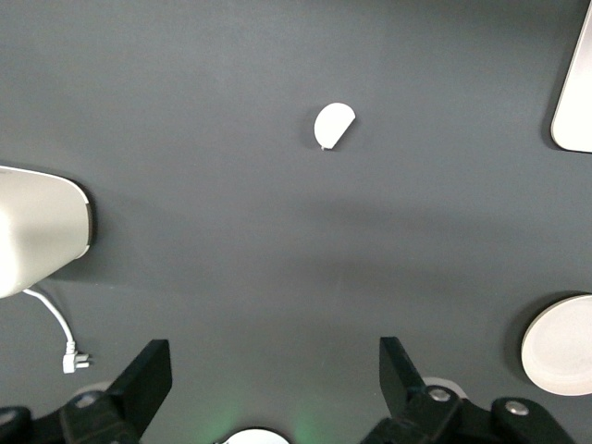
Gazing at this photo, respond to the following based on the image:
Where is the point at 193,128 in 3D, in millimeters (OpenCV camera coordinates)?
(-155, -144, 526)

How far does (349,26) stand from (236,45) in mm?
156

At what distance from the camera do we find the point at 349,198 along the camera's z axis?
1.813ft

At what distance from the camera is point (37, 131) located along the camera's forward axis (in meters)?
0.53

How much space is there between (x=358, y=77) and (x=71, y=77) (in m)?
0.41

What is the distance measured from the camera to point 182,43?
493 millimetres

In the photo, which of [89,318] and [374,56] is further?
[89,318]

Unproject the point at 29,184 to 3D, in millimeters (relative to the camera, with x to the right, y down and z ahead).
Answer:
(-368, -57, 485)

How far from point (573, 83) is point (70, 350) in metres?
0.91

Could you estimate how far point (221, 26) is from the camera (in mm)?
485

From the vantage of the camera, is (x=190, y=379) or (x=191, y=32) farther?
(x=190, y=379)

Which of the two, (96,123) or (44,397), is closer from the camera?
(96,123)

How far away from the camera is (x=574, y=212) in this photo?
0.55 metres

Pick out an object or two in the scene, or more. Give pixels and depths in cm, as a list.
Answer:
- bun [333,125]: 49.3 cm
- plate [559,348]: 60.7 cm

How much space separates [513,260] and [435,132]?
249mm

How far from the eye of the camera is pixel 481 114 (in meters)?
0.51

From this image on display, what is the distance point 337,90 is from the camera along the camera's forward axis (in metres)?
0.51

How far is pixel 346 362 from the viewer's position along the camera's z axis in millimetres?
642
